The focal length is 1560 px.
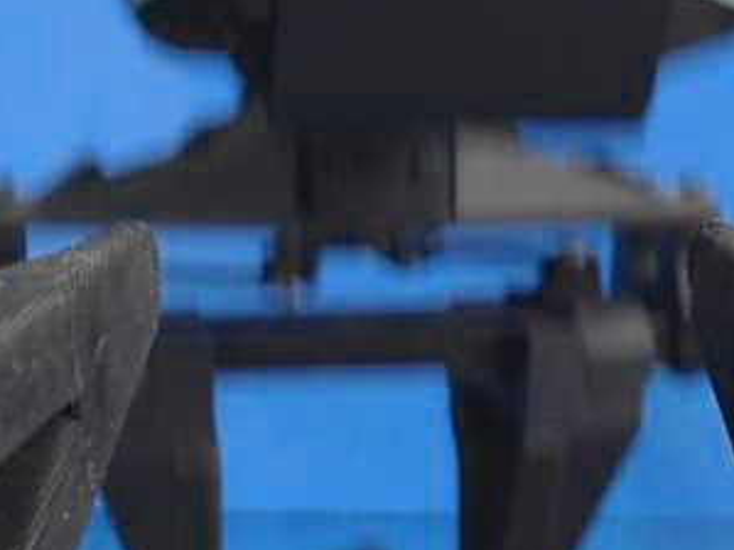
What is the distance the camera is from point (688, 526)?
0.457 meters

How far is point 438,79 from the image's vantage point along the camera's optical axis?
0.733 feet

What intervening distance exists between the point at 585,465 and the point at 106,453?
140mm

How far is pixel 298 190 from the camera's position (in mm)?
261

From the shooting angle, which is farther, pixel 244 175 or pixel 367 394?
pixel 367 394

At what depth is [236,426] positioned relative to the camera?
46.7 centimetres

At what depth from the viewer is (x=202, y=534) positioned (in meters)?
0.267

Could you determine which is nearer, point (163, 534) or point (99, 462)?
point (99, 462)

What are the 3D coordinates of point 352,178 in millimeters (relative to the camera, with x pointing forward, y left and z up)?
(257, 2, 16)

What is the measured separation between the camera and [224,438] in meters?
0.464

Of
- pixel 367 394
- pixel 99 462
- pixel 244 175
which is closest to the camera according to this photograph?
pixel 99 462

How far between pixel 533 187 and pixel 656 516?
21.4 centimetres

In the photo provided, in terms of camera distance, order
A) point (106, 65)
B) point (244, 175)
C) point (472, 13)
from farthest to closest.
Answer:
point (106, 65)
point (244, 175)
point (472, 13)

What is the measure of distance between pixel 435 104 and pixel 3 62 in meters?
0.363

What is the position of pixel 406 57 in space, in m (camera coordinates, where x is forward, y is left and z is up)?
(0.221, -0.006, 0.031)

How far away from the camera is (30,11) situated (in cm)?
57.6

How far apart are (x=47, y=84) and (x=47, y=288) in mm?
428

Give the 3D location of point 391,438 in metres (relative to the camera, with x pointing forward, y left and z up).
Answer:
(0.468, -0.007, -0.049)

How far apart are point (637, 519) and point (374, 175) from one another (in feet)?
0.757

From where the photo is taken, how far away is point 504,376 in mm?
279

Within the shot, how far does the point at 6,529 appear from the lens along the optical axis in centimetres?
13.8

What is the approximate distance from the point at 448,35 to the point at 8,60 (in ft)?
1.209
